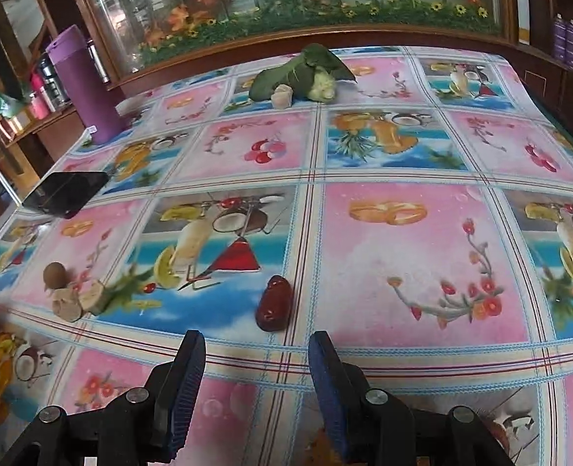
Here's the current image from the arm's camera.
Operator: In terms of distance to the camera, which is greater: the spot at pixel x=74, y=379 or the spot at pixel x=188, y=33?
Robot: The spot at pixel x=188, y=33.
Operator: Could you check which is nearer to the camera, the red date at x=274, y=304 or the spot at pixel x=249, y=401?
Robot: The spot at pixel x=249, y=401.
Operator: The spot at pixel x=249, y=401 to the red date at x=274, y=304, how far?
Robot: 0.049 metres.
